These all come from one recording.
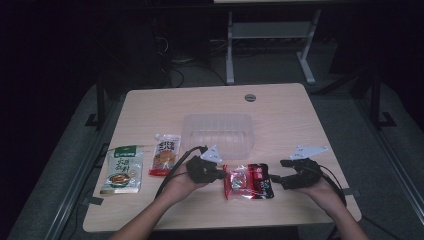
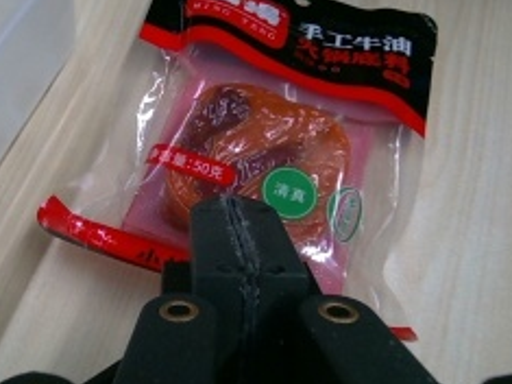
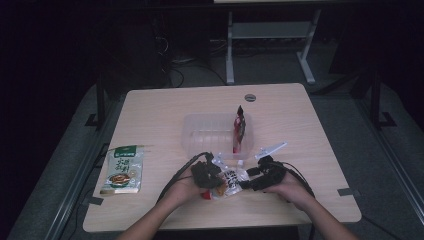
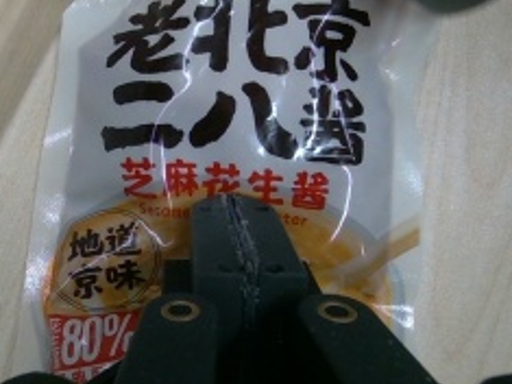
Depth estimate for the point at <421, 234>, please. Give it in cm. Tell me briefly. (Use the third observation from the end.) Roughly 18 centimeters.
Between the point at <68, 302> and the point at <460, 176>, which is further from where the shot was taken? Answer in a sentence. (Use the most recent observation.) The point at <460, 176> is further away.
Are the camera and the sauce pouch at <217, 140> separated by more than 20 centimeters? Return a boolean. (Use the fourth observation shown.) False
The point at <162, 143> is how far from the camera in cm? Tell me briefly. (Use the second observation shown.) Approximately 15 centimeters.
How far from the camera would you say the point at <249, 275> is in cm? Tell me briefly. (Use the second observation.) 7 centimeters from the camera.
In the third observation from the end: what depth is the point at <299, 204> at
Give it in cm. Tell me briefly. 15 centimeters or so.
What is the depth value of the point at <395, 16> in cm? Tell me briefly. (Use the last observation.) Approximately 11 centimeters.
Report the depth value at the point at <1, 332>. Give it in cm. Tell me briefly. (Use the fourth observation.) Somewhere near 10 centimeters.
